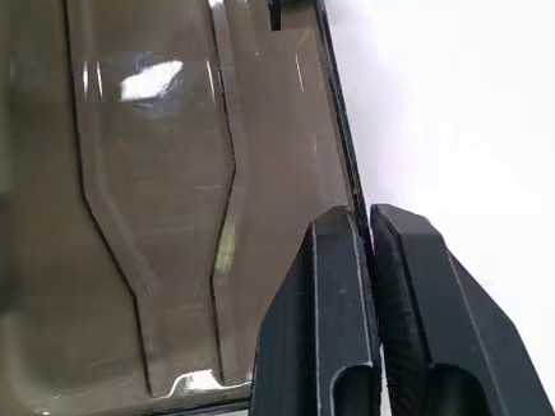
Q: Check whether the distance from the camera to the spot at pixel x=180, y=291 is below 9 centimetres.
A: No
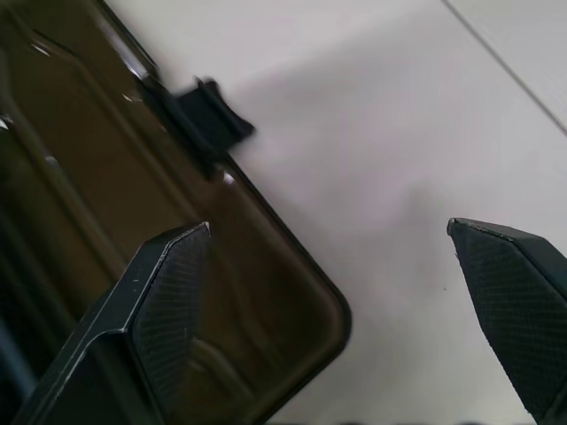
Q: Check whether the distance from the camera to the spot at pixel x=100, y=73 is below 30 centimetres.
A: Yes
